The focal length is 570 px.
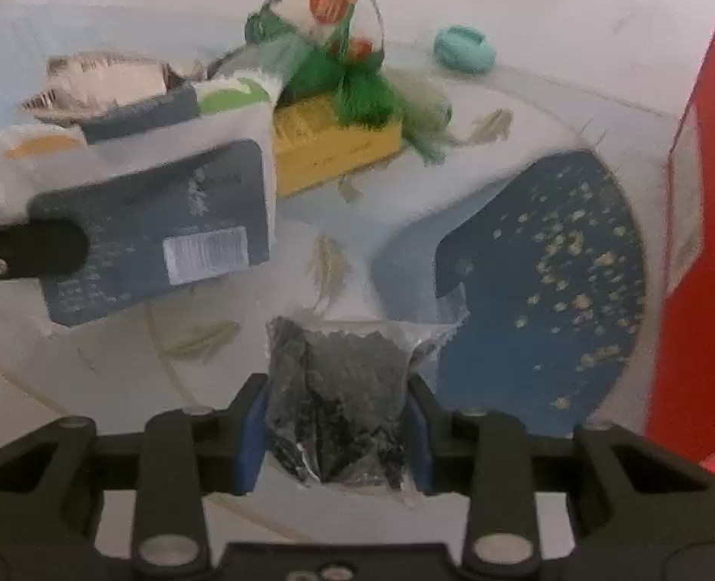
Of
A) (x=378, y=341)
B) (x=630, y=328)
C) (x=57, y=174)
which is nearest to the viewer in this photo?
(x=378, y=341)

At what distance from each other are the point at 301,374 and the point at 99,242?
108mm

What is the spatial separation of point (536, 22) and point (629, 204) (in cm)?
17.6

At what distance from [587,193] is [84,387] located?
0.268 m

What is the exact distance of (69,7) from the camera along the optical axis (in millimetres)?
430

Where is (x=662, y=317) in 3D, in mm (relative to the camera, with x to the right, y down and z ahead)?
(142, 14, 236)

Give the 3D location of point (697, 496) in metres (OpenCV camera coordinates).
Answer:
(0.046, 0.029, 0.063)

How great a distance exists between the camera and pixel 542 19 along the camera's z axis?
1.205ft

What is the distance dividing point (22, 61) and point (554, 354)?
0.454 m

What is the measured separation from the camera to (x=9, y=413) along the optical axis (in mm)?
231

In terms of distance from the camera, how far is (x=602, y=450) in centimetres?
8.1

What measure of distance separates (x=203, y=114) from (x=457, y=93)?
0.182 meters

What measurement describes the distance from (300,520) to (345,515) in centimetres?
1.7

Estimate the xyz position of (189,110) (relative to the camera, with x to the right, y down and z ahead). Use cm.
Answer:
(-6.1, -6.5, 19.3)

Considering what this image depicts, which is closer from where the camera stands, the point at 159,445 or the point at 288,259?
the point at 159,445

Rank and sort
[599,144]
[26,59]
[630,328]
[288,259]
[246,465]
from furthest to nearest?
[26,59]
[599,144]
[288,259]
[630,328]
[246,465]

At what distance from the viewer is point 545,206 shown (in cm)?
27.6

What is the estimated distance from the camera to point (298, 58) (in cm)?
27.1

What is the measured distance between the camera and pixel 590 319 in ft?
0.792

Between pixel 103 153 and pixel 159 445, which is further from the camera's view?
pixel 103 153

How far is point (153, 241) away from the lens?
206mm

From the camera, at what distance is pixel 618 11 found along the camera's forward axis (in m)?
0.374
